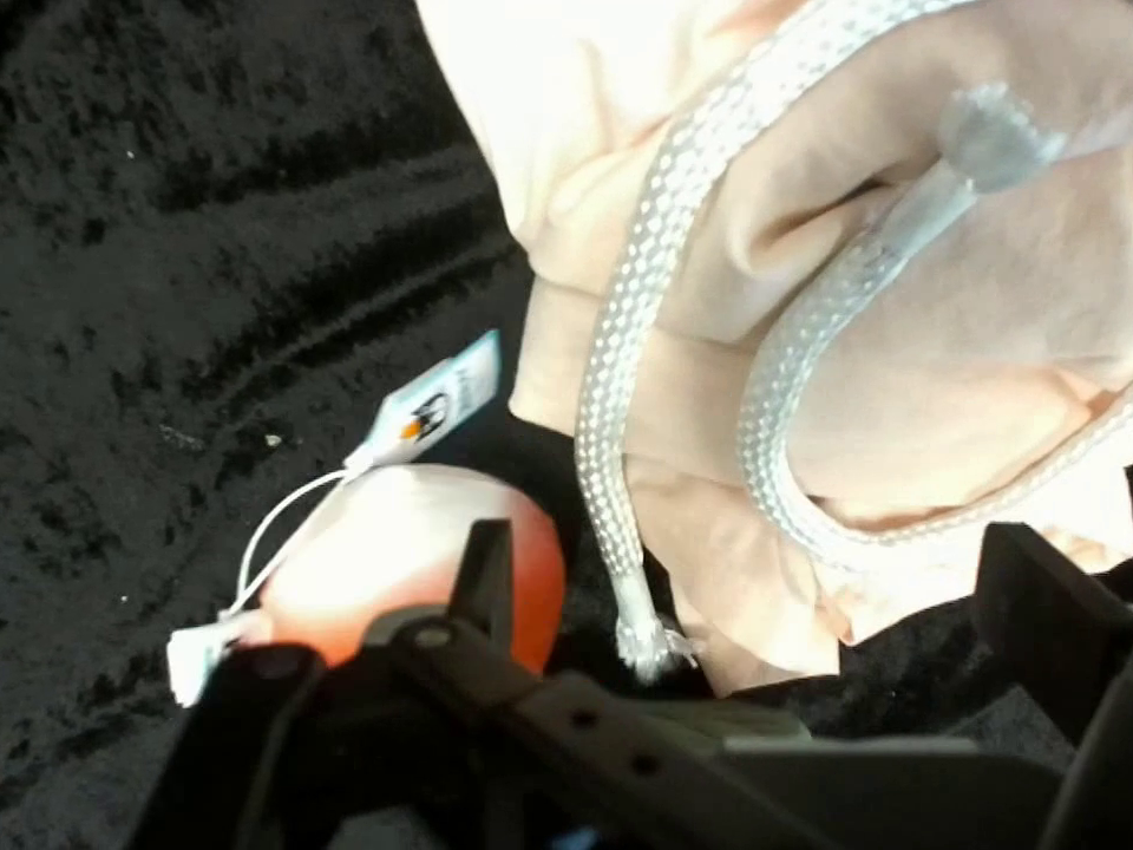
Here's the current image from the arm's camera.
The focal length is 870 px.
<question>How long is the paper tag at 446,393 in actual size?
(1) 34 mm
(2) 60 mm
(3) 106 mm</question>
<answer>(2) 60 mm</answer>
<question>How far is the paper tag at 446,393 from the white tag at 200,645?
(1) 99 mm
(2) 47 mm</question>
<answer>(1) 99 mm</answer>
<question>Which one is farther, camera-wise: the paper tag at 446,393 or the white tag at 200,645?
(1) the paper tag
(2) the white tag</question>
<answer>(1) the paper tag</answer>
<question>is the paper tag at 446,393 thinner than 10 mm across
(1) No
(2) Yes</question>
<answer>(1) No</answer>
